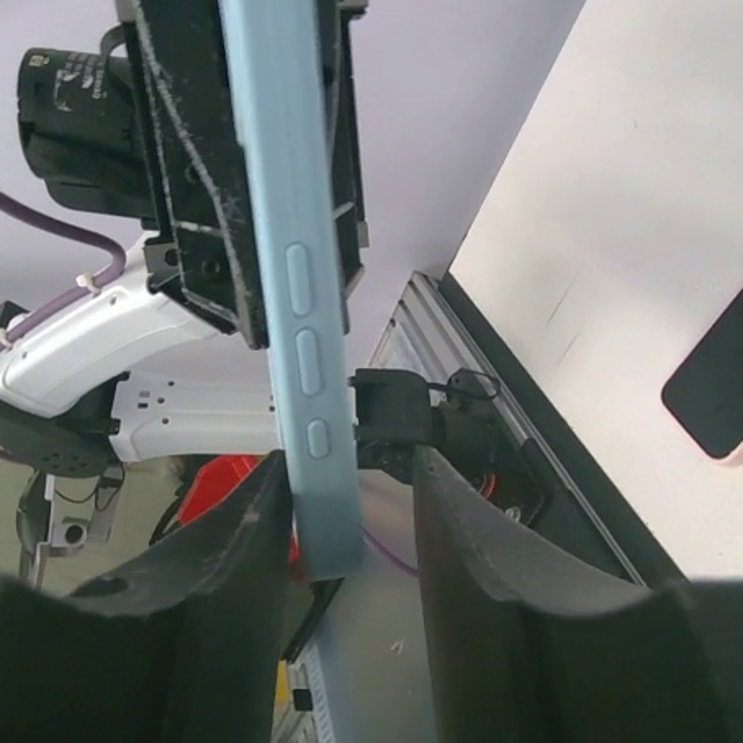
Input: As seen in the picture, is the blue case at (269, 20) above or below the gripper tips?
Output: Above
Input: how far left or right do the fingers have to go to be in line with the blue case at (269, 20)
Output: Left 12 millimetres
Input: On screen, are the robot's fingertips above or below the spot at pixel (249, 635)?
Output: Above
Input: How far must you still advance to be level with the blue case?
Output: 19 millimetres
